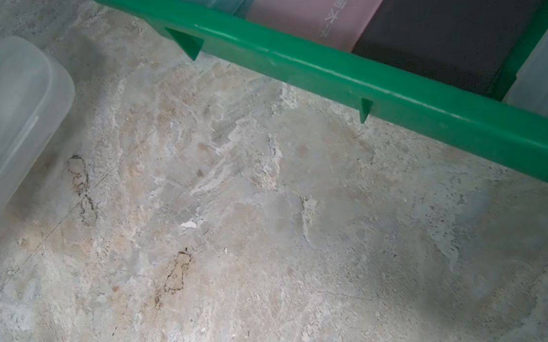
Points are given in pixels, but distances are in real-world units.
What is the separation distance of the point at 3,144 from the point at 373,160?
260 mm

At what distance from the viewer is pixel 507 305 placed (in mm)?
151

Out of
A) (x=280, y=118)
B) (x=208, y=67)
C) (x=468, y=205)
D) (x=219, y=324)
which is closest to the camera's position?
(x=468, y=205)

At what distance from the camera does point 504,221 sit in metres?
0.16

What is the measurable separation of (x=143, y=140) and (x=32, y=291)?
13.2 centimetres

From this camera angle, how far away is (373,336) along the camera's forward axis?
16.5 cm

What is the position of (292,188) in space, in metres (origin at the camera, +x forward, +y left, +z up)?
(0.199, -0.012, -0.011)

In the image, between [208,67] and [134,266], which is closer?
[134,266]

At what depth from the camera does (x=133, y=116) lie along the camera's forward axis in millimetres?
247

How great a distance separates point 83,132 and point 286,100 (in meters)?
0.15

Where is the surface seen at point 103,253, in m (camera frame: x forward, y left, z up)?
(0.227, 0.117, -0.055)

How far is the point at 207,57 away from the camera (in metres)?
0.24

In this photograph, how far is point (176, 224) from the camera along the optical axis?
0.710 ft

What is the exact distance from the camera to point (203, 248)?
8.12 inches

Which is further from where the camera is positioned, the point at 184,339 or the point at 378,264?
the point at 184,339

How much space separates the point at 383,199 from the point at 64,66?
26.2 centimetres

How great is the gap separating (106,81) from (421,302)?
0.26 meters

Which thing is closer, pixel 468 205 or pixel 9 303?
pixel 468 205

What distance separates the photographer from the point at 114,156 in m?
0.24

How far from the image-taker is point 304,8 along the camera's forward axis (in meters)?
0.22

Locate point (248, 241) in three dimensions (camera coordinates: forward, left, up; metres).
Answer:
(0.199, 0.015, -0.041)

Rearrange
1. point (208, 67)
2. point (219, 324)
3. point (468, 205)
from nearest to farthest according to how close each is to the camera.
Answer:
point (468, 205) → point (219, 324) → point (208, 67)

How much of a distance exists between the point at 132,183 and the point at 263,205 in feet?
0.32
